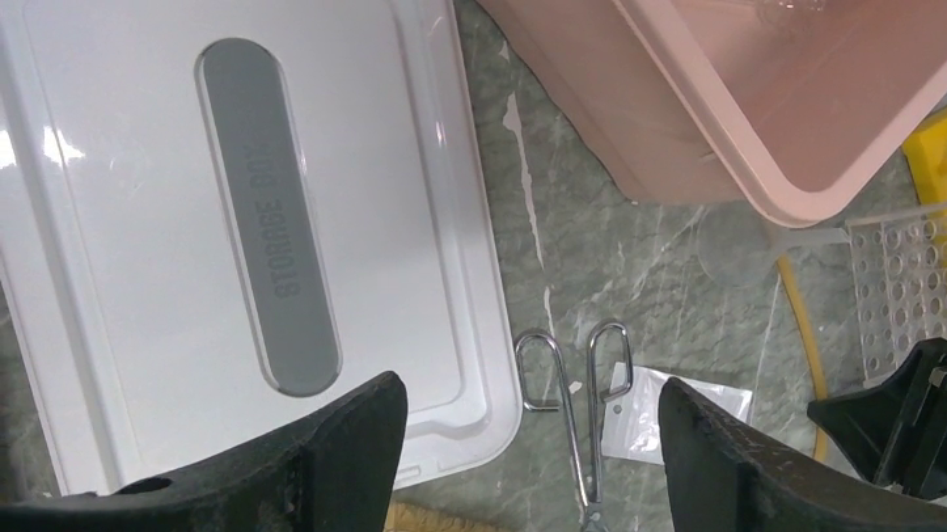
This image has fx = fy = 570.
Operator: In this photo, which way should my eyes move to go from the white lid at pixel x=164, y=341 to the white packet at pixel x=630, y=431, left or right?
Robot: right
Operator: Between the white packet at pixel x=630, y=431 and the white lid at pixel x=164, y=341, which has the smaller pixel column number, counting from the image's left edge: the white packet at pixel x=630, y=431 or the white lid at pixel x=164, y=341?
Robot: the white lid
